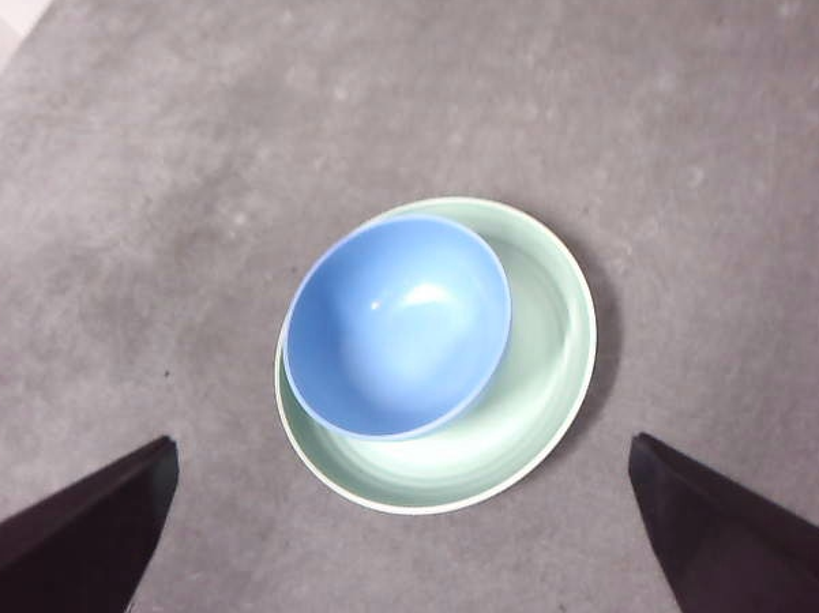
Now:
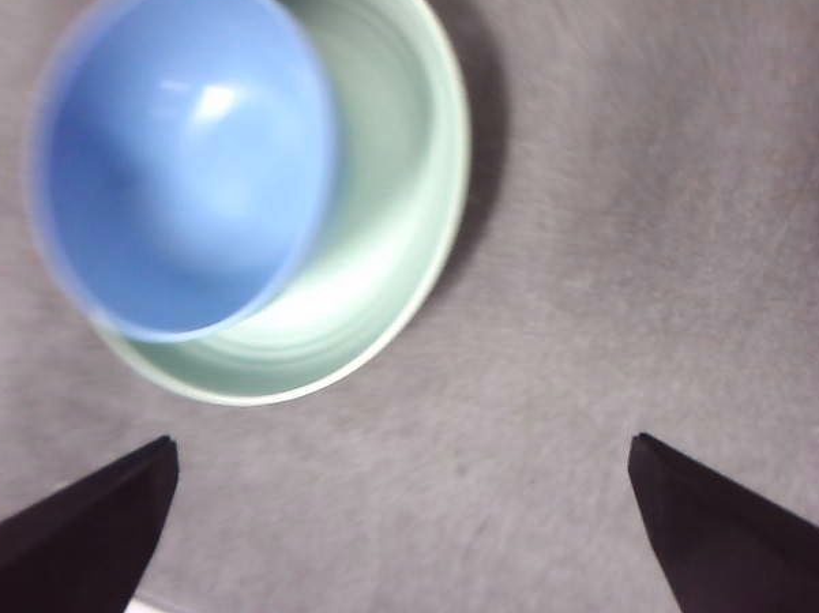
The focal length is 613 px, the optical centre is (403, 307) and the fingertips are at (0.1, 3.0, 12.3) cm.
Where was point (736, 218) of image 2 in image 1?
[791, 432]
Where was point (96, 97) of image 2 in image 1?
[341, 278]
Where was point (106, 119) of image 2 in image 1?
[339, 295]
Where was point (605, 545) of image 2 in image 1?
out of view
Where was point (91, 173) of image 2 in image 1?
[320, 327]
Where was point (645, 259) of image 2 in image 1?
[723, 453]
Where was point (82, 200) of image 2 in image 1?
[311, 341]
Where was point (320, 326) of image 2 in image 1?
[456, 468]
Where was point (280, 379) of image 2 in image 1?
[420, 501]
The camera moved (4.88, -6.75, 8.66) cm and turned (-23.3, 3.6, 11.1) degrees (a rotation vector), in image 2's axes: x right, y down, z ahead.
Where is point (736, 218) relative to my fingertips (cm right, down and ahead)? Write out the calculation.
Match in image 1: (791, 432)
Lens distortion: small
Without the rotation = (791, 432) rotated by (23.3, -3.6, -11.1) degrees = (740, 107)
Shift in y = 107 - 218 = -111 px
Pixels from centre = 107 - 307 = -200 px
Depth = (focal length × move down - pixels from centre × move ahead) / shift = (613 × (-6.75) - (-200) × 8.66) / (-111) = (-4137.75 - (-1732)) / (-111) = -2405.75 / (-111) = 21.7 cm
Right of the camera = (x - centre x) × depth / focal length = (736 - 403) × 21.7 / 613 = 11.8 cm
Down from the camera = (y - centre y) × depth / focal length = (218 - 307) × 21.7 / 613 = -3.2 cm
Offset = (right, down, depth) - fingertips = (11.8, -3.2, 21.7) - (0.1, 3.0, 12.3) = (11.7, -6.2, 9.4) cm
Between the fingers? no
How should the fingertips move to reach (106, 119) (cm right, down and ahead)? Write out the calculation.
Match in image 1: (339, 295)
Lens distortion: small
Without the rotation = (339, 295) rotated by (23.3, -3.6, -11.1) degrees = (264, 48)
Shift in x = 264 - 106 = 158 px
Pixels from centre = 264 - 403 = -139 px
Depth = (focal length × move right - pixels from centre × move ahead) / shift = (613 × 4.88 - (-139) × 8.66) / 158 = (2991.44 - (-1203.74)) / 158 = 4195.18 / 158 = 26.6 cm
Right of the camera = (x - centre x) × depth / focal length = (106 - 403) × 26.6 / 613 = -12.9 cm
Down from the camera = (y - centre y) × depth / focal length = (119 - 307) × 26.6 / 613 = -8.2 cm
Offset = (right, down, depth) - fingertips = (-12.9, -8.2, 26.6) - (0.1, 3.0, 12.3) = (-13.0, -11.2, 14.3) cm
Between the fingers? no
